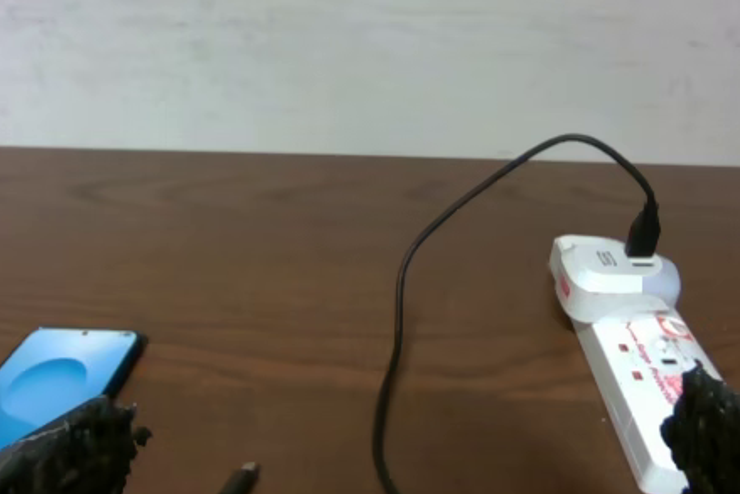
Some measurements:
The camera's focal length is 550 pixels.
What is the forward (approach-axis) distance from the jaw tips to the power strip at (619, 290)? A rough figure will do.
21 cm.
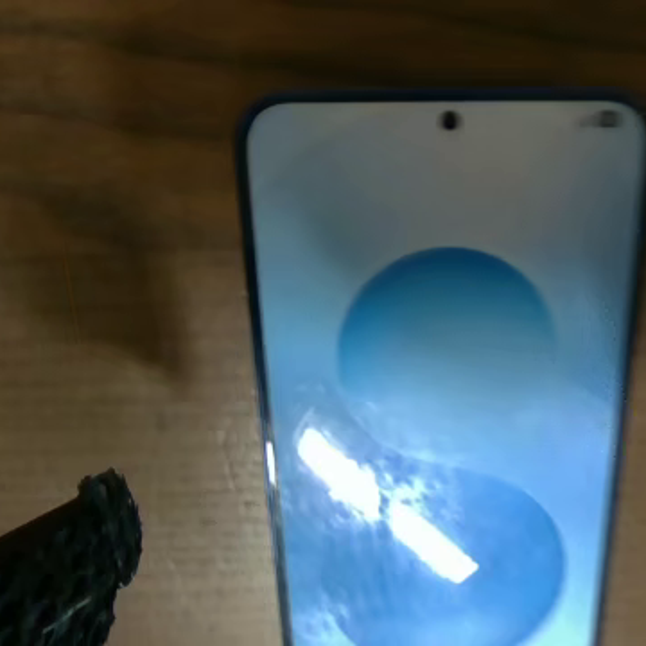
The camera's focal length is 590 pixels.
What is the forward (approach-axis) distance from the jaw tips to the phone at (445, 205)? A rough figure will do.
4 cm.
